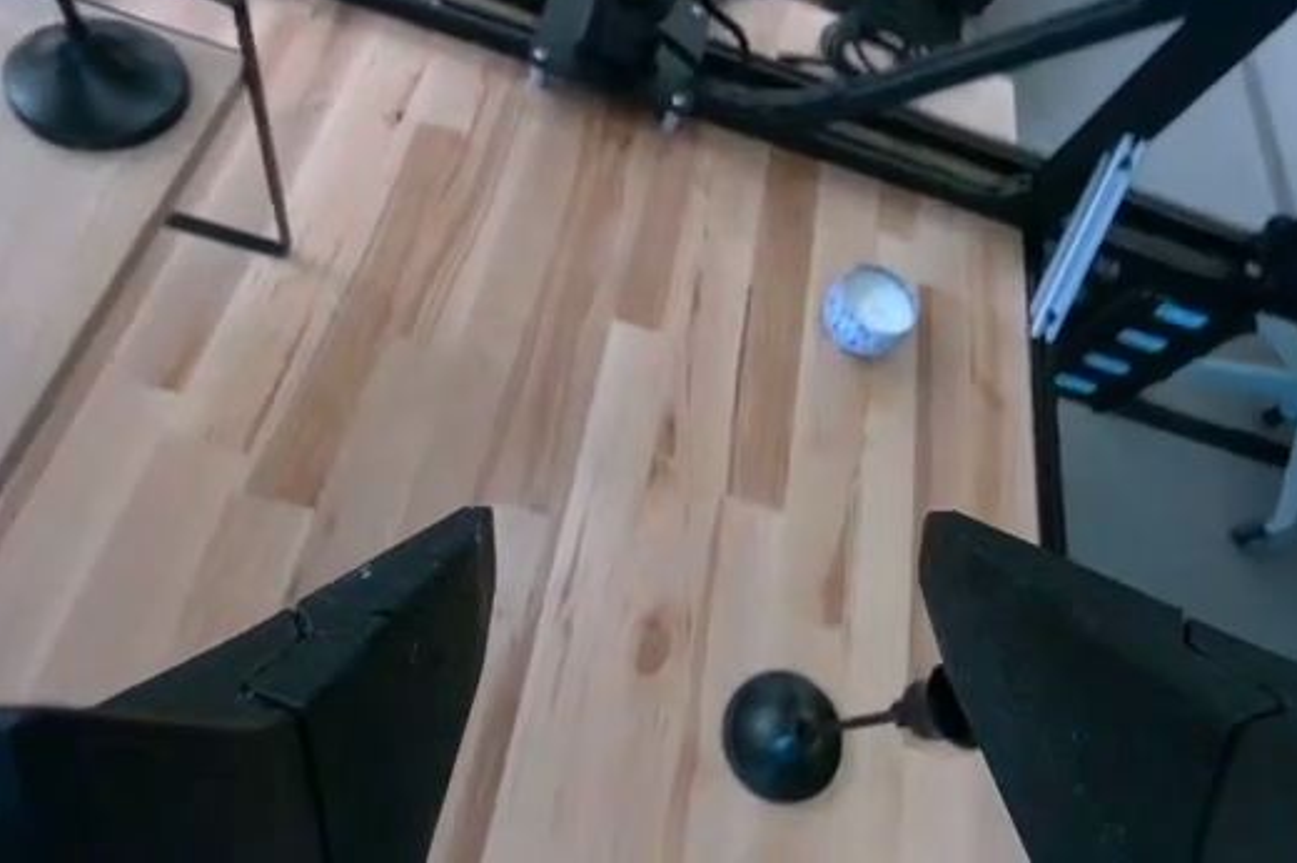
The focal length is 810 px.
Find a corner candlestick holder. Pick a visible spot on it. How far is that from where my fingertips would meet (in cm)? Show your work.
Where the fingertips would meet: at (714, 563), depth ≈ 11.0 cm
Corner candlestick holder: at (93, 73), depth ≈ 32.9 cm
Ahead = object depth - fingertip depth = 32.9 - 11.0 = 21.9 cm
Right of the fingertips ≈ -23.5 cm
Down from the fingertips ≈ -16.3 cm
Straight-line distance = √(ahead² + right² + down²) = √(21.9² + (-23.5)² + (-16.3)²) = 36.0 cm
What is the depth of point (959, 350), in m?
0.610
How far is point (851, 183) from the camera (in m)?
0.660
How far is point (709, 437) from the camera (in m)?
0.522
